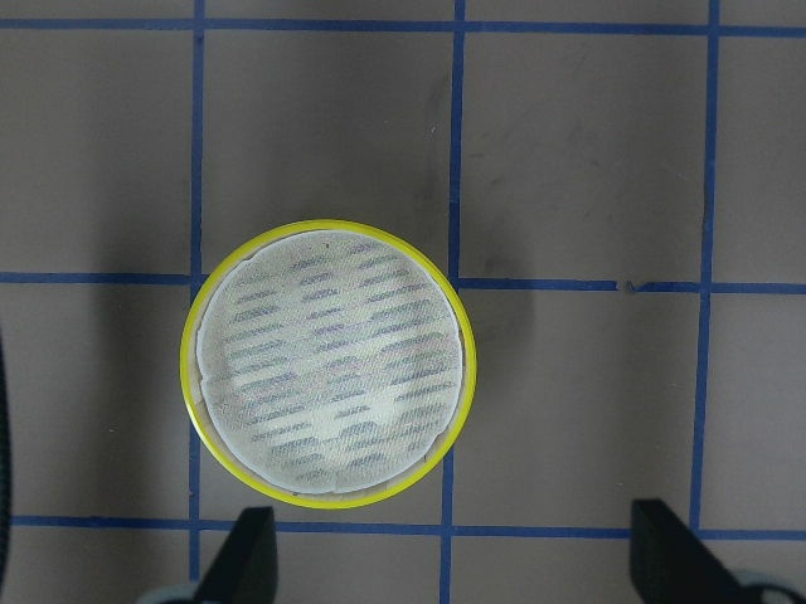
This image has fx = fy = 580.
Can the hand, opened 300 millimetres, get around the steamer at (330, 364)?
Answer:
Yes
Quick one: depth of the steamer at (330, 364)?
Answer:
~470 millimetres
